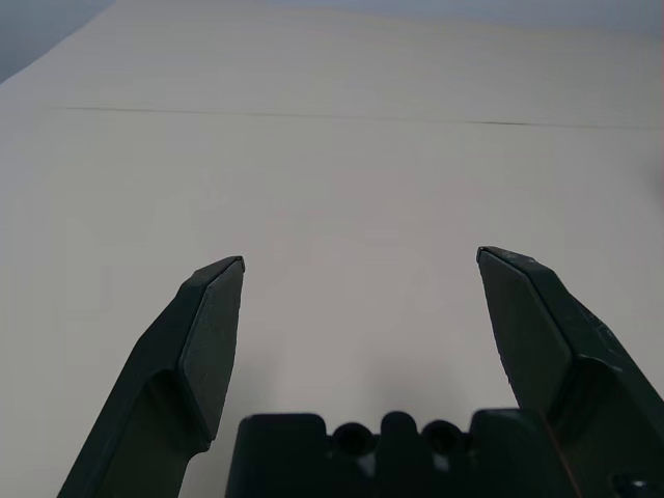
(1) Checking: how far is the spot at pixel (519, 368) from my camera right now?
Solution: 9.7 centimetres
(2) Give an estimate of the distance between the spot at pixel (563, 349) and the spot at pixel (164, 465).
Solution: 8.0 centimetres
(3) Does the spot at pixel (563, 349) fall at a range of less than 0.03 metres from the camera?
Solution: nope
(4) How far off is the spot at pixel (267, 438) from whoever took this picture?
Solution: 6.6 centimetres
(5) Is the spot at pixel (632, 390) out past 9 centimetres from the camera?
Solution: nope
